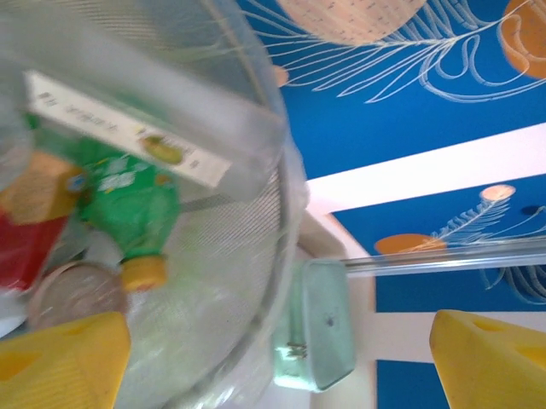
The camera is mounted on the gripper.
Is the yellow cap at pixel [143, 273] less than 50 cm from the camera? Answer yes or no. yes
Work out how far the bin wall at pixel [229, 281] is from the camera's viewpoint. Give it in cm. 25.0 cm
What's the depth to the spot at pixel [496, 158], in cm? 51.2 cm
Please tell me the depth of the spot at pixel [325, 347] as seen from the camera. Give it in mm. 679 mm
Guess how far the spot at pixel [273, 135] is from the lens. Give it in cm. 23.7 cm
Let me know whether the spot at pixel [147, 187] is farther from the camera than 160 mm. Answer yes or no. yes
